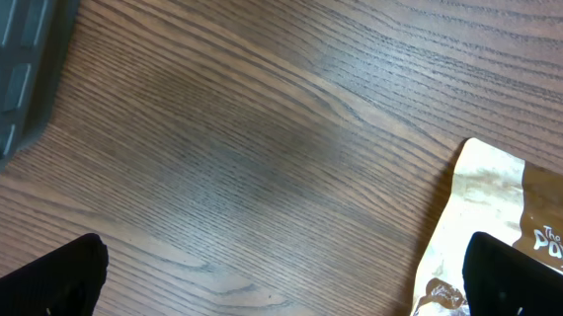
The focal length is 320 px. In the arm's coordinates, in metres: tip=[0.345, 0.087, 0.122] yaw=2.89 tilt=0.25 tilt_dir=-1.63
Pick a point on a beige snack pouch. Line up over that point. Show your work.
Beige snack pouch: at (516, 201)
Going straight down, the gripper lands at: (283, 148)
Offset right in the image ≈ 0.164 m
Offset up in the image ≈ -0.034 m
Image right, in the arm's axes = (cos(yaw), sin(yaw)) = (cos(2.89), sin(2.89)) = (-0.969, 0.249)
Image up, in the arm's axes = (-sin(yaw), cos(yaw)) = (-0.249, -0.969)
Move = offset right × image right + offset up × image up = 0.164 × (-0.969, 0.249) + (-0.034) × (-0.249, -0.969) = (-0.150, 0.074) m
Target = tip + move = (0.345, 0.087) + (-0.150, 0.074) = (0.195, 0.161) m
Length of the move = √((-0.150)² + 0.074²) = 0.167 m
Lined up before the move (within 0.02 m)? 0.167 ≥ 0.02, so no
